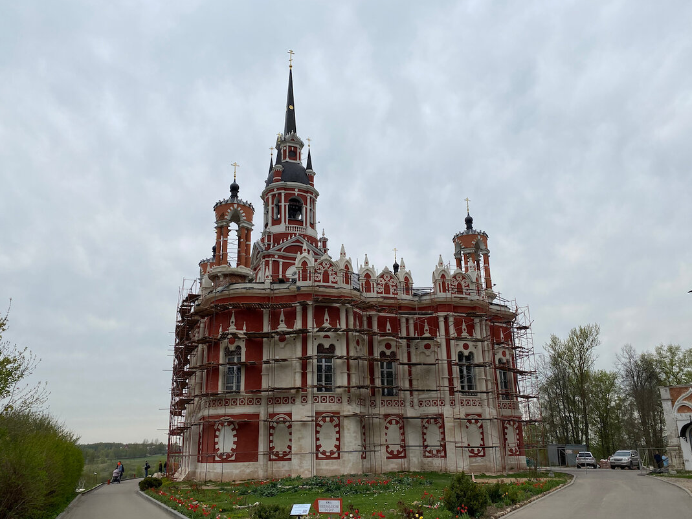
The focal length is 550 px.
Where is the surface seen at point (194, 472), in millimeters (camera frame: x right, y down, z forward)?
(-8534, 12022, 30972)

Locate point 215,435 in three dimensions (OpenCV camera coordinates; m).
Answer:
(-7.07, 9.56, 29.93)

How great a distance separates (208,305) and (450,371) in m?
15.1

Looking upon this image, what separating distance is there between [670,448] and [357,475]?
19.4 meters

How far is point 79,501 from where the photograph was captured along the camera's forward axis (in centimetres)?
2481

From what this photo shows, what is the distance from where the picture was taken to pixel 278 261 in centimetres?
3566

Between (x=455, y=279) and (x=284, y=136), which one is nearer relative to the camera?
(x=455, y=279)

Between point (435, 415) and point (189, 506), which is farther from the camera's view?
point (435, 415)

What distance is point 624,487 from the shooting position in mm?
24191

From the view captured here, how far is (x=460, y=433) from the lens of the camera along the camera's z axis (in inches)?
1247

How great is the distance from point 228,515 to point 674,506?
553 inches

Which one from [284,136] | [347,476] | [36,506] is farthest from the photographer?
[284,136]

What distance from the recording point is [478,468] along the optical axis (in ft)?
104

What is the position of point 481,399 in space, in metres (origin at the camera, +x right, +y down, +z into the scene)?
(8.13, 8.40, 33.01)

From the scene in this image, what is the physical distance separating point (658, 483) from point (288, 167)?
2981cm

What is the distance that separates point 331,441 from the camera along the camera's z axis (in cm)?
2998

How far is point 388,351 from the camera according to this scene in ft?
112

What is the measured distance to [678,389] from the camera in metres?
32.6

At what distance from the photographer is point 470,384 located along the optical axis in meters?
33.9

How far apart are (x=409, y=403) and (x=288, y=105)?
26.1m

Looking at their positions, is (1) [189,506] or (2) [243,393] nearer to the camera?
(1) [189,506]

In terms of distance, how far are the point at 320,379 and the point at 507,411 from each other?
12.8 m

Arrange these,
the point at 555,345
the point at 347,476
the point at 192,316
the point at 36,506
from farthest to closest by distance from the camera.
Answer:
the point at 555,345 > the point at 192,316 > the point at 347,476 > the point at 36,506
